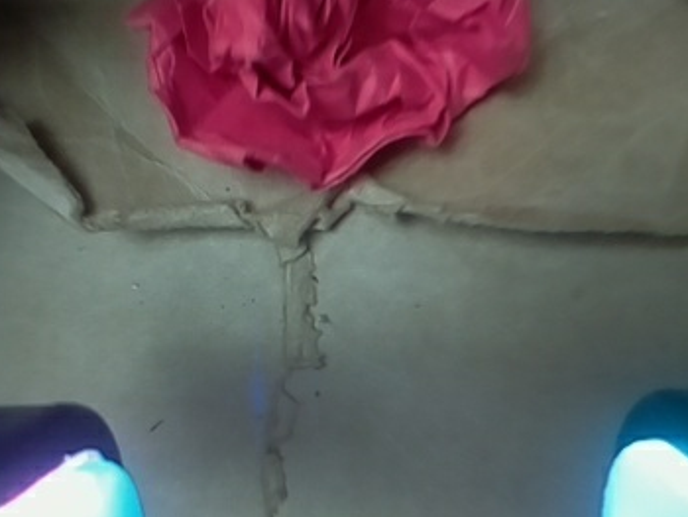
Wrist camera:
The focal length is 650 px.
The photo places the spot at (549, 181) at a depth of 11.0 cm.
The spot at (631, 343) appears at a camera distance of 11.4 cm.
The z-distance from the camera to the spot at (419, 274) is 12.0 cm.
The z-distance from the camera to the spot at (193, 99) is 10.6 cm.
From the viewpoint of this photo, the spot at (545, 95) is 11.7 cm away.
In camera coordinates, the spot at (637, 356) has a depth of 11.3 cm.
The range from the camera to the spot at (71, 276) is 12.6 cm.
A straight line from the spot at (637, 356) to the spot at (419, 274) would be 4.1 cm long.
